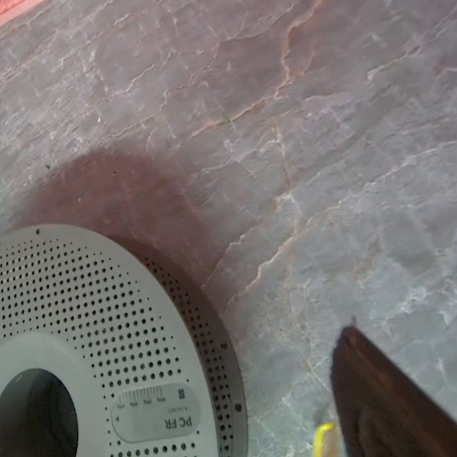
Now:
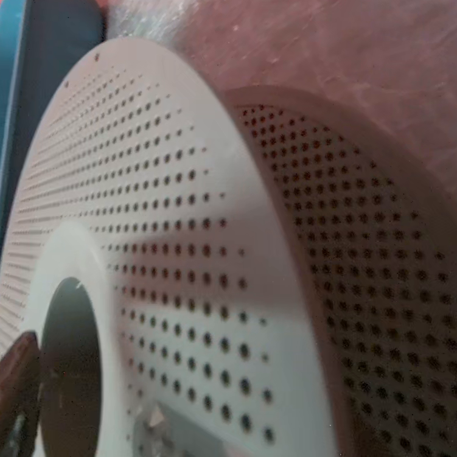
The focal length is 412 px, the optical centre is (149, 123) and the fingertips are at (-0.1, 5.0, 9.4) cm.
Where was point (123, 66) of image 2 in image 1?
[68, 240]
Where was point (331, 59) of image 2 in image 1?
[139, 224]
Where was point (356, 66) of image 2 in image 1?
[150, 229]
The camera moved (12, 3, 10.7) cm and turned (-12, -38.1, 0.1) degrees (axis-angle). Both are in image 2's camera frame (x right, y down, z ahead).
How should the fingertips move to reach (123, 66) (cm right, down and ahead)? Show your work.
Same point in image 1: (68, 240)
Lens distortion: small
Corrected for the turn = (68, 240) rotated by (12, 38.1, -0.1) degrees = (358, 154)
Disparity in x = 358 − 123 = 235 px
Pixels from centre = 358 − 149 = 209 px
Depth = (focal length × move right − pixels from centre × move ahead) / disparity = (412 × 12 − 209 × 10.7) / 235 = (4944 − 2236.3) / 235 = 2707.7 / 235 = 11.5 cm
Right of the camera = (x − centre x) × depth / focal length = (123 − 149) × 11.5 / 412 = -0.7 cm
Down from the camera = (y − centre y) × depth / focal length = (66 − 123) × 11.5 / 412 = -1.6 cm
Offset = (right, down, depth) − fingertips = (-0.7, -1.6, 11.5) − (-0.1, 5.0, 9.4) = (-0.6, -6.6, 2.1) cm
Between the fingers? no
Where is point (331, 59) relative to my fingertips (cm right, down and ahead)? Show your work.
Same point in image 1: (139, 224)
Lens distortion: small
Corrected for the turn = (139, 224) rotated by (12, 38.1, -0.1) degrees = (452, 145)
Disparity in x = 452 − 331 = 121 px
Pixels from centre = 452 − 149 = 303 px
Depth = (focal length × move right − pixels from centre × move ahead) / disparity = (412 × 12 − 303 × 10.7) / 121 = (4944 − 3242.1) / 121 = 1701.9 / 121 = 14.1 cm
Right of the camera ≈ 6.2 cm
Down from the camera ≈ -2.0 cm
Offset = (right, down, depth) − fingertips = (6.2, -2.0, 14.1) − (-0.1, 5.0, 9.4) = (6.3, -7.0, 4.7) cm
Between the fingers? no
